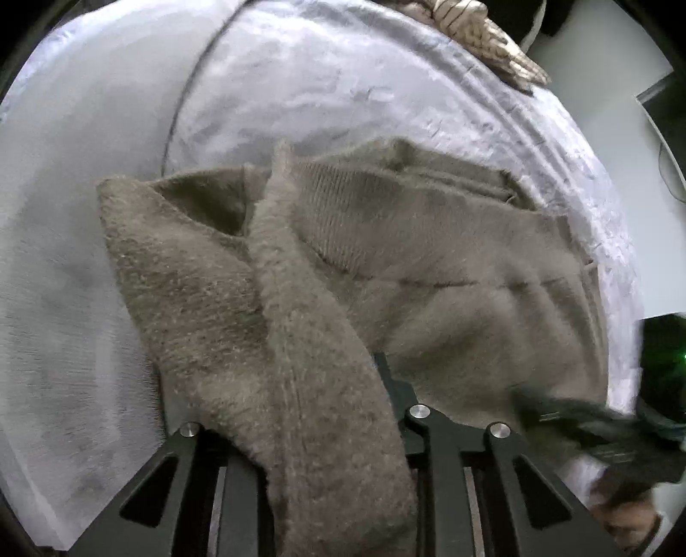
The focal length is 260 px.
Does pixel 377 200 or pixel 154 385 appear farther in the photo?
pixel 377 200

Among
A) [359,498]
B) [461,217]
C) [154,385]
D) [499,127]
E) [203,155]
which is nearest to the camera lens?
[359,498]

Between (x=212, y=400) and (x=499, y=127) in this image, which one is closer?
(x=212, y=400)

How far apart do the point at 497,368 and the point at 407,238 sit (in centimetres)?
11.5

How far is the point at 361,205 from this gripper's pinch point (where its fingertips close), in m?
0.094

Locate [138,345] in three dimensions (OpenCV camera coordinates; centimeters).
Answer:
(-11.4, 3.1, 11.4)

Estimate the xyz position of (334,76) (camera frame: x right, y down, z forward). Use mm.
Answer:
(-8, -201, 189)

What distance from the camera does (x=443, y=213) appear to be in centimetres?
17.8

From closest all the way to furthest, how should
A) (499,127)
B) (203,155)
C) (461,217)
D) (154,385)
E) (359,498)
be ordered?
(359,498)
(154,385)
(203,155)
(461,217)
(499,127)

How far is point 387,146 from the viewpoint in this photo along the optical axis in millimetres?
175

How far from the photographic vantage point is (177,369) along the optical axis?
0.242 ft

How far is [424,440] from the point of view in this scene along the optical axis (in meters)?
0.070

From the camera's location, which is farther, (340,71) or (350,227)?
(340,71)

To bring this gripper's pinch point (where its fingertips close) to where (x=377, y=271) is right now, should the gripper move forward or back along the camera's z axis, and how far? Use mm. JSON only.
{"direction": "forward", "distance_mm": 30}

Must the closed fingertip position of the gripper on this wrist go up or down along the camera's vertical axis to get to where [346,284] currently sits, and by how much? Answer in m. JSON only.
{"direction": "up", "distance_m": 0.038}

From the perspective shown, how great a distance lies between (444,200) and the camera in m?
0.179

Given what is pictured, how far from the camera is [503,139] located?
0.726ft

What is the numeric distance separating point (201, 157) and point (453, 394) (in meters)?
0.235

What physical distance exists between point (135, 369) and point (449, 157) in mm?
273

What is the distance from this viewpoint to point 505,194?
0.207 metres

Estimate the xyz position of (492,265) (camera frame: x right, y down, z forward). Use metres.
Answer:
(0.118, -0.019, 0.185)

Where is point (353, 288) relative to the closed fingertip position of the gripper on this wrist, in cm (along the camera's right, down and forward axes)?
(0.7, -3.6, 2.5)

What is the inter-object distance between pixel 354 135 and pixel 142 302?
0.181 meters

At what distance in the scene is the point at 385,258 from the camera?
0.163m

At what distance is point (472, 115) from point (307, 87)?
176 millimetres

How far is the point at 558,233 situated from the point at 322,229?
26.8cm

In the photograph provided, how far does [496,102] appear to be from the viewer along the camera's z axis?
0.222 m
